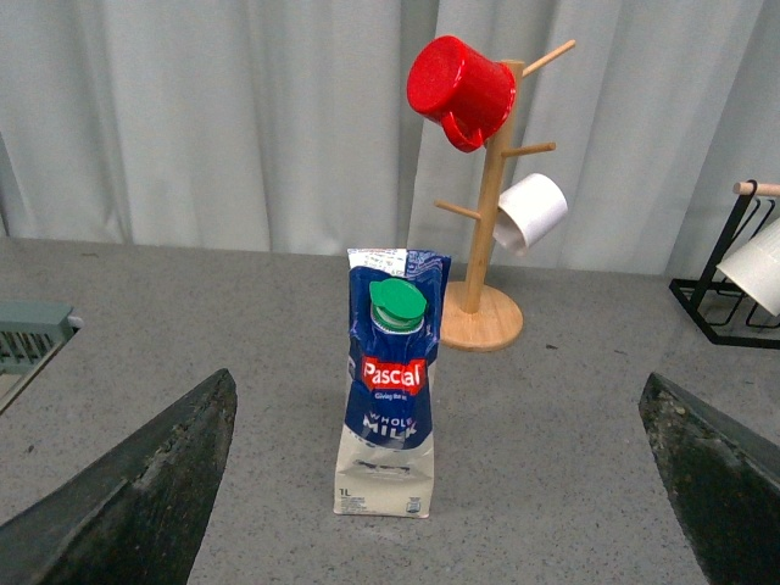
> Should you shift left or right to be lined up with the milk at (388, 404)?
A: left
B: right
A
> What's the distance to the milk at (388, 404) from the camera position?
A: 282 millimetres
B: 401 millimetres
C: 198 millimetres
A
> How far is the milk at (388, 404) displaced vertically from the end effector's aim, in the end effector frame?
A: 126 millimetres up
B: 126 millimetres down
B
